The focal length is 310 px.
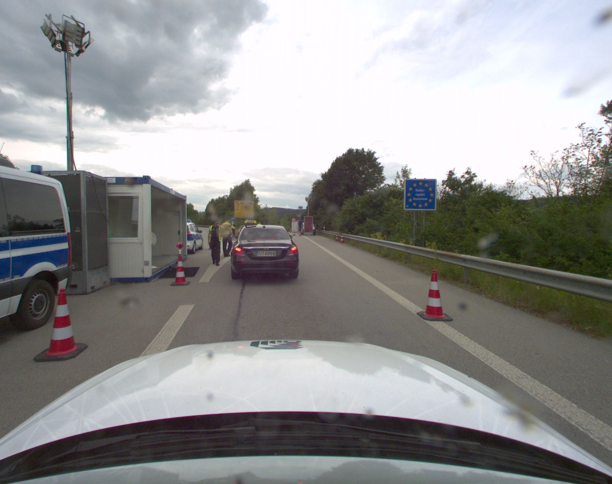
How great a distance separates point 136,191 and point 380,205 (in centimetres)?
2158

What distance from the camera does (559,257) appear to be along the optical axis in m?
7.50

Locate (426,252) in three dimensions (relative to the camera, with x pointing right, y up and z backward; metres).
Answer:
(3.85, -0.33, -10.76)

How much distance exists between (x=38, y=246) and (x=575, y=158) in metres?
15.4

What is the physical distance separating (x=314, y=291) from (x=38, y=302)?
5.00m

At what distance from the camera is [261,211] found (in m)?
65.1

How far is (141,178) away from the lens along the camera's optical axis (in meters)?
7.75

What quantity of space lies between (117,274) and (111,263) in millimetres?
331

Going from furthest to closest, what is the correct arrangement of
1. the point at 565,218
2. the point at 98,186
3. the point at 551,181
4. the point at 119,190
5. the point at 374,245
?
the point at 374,245 → the point at 551,181 → the point at 565,218 → the point at 119,190 → the point at 98,186

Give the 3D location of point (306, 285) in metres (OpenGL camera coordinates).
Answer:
(-0.03, -1.03, -7.71)

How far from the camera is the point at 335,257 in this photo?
14.3 m

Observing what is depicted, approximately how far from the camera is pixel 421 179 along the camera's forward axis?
15.6 metres

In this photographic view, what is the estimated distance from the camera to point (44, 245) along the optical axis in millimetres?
4346

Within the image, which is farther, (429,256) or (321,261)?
(321,261)

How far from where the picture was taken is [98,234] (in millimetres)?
6988

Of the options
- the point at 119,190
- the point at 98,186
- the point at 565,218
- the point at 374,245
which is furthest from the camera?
the point at 374,245

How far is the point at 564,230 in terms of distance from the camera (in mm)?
8706

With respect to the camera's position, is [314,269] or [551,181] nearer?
[314,269]

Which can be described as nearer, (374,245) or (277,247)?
(277,247)

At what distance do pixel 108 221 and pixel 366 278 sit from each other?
7.01 meters

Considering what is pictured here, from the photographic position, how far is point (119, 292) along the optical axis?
21.8ft

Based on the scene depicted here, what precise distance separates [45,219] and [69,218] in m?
0.64

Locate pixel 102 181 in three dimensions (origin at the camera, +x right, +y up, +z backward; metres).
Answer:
(-5.15, 1.51, -7.30)
